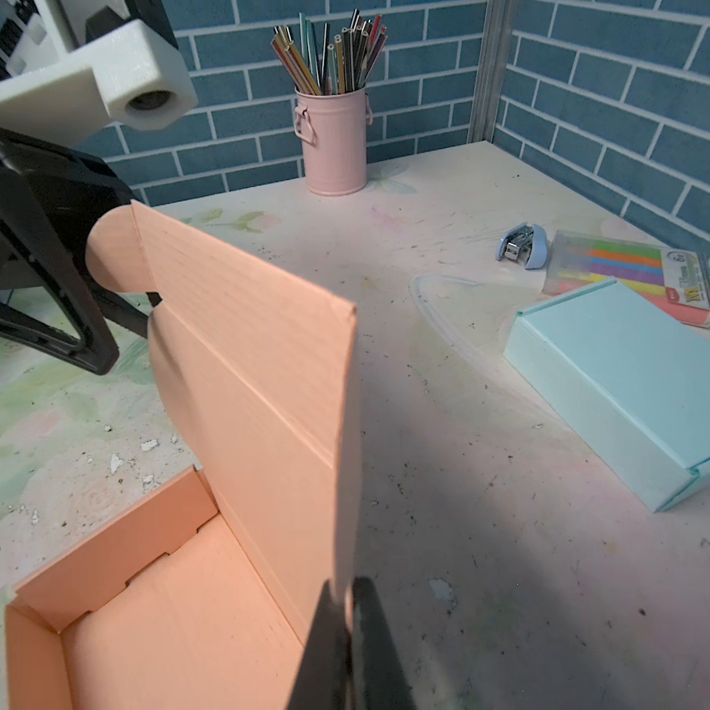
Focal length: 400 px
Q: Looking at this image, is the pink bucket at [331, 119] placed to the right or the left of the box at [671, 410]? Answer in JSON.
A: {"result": "left"}
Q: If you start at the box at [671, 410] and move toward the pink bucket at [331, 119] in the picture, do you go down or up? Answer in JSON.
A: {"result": "up"}
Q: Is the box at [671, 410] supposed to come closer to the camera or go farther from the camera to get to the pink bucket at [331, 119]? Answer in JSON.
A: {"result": "farther"}
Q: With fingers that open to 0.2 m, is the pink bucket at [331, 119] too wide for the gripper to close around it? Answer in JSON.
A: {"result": false}
